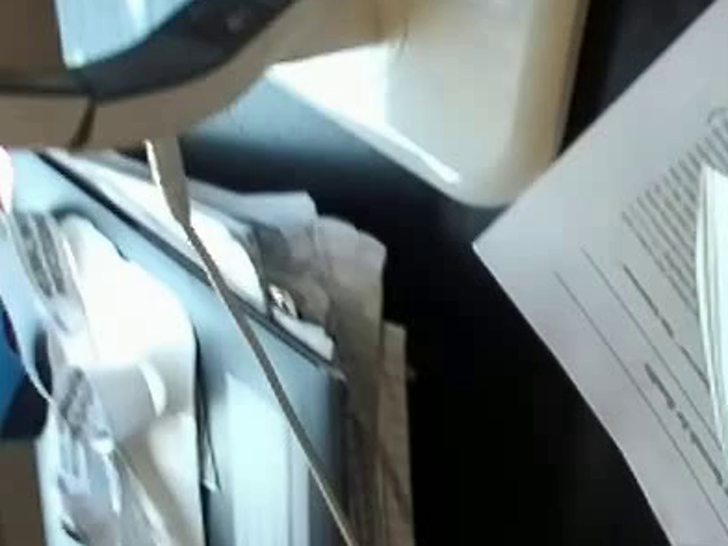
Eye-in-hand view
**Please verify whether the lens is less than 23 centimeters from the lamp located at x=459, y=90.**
No

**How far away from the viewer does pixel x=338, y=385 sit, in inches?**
19.1

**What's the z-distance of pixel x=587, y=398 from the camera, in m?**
0.451

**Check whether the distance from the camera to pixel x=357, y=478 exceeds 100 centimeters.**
No

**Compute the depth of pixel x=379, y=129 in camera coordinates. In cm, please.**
47.5

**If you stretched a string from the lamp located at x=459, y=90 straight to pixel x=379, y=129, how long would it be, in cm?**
4.7

